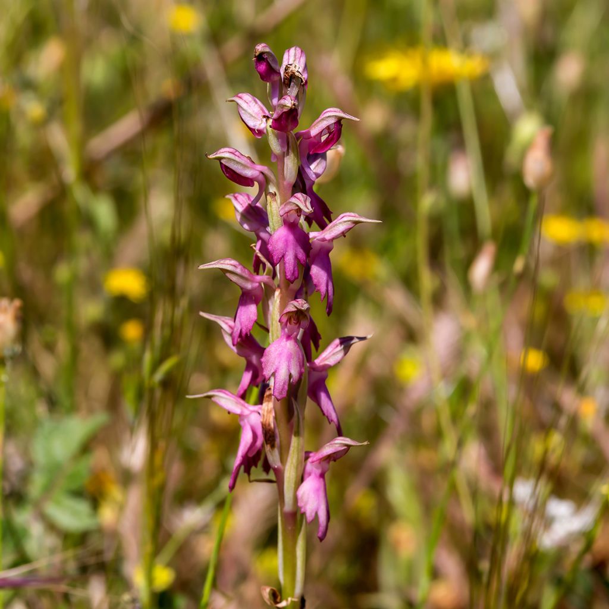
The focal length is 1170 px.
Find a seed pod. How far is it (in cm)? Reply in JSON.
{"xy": [538, 160], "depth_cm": 34.4}
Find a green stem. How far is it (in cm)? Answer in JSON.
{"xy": [288, 449], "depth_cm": 25.4}
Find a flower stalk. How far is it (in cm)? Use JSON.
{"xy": [285, 307], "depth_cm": 24.7}
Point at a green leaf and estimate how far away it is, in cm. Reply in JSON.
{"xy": [60, 449], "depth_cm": 34.1}
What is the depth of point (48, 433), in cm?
34.7
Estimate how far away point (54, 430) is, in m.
0.347
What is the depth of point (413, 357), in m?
0.508
